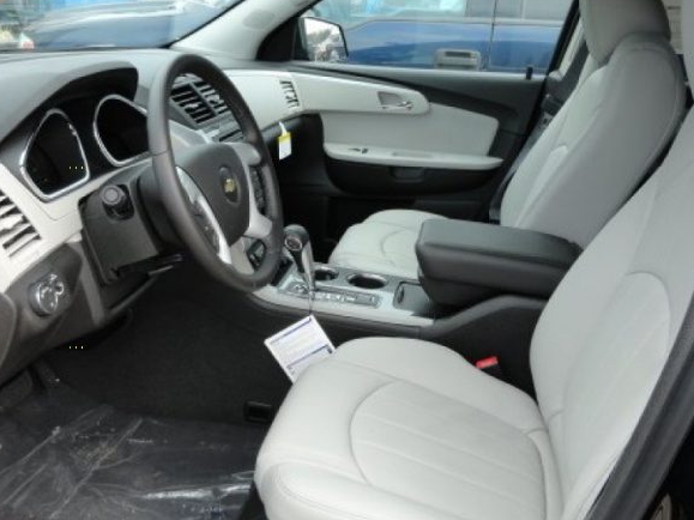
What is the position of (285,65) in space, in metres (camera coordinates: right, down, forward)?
(-0.23, -0.73, 2.88)

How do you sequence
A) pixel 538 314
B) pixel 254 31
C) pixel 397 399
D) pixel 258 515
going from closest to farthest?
pixel 258 515
pixel 397 399
pixel 538 314
pixel 254 31

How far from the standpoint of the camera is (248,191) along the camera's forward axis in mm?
1496

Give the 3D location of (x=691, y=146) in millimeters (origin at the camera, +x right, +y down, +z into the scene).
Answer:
(546, -179, 1254)

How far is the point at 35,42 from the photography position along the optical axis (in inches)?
77.5

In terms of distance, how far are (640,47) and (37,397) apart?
1.62 metres

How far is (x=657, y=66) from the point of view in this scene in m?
1.76

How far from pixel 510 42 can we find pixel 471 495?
2.21 metres

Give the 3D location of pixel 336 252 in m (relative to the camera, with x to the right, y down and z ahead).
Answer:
(-0.03, -0.02, 2.14)

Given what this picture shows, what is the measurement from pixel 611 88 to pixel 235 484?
4.10ft

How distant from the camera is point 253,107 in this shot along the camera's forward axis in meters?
2.62

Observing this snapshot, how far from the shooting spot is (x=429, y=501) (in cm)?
105

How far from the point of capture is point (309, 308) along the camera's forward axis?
167 cm

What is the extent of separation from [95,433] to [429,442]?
0.93 m

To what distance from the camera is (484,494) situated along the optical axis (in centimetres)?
111

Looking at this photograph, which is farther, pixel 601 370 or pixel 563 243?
pixel 563 243

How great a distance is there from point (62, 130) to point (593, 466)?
101 cm

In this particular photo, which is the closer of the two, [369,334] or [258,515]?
[258,515]

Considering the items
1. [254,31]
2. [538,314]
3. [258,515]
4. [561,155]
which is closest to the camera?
[258,515]

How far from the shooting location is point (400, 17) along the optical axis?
2878 millimetres

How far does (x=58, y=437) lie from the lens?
173cm

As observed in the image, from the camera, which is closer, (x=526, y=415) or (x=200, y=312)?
(x=526, y=415)

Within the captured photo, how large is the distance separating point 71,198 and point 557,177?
116cm
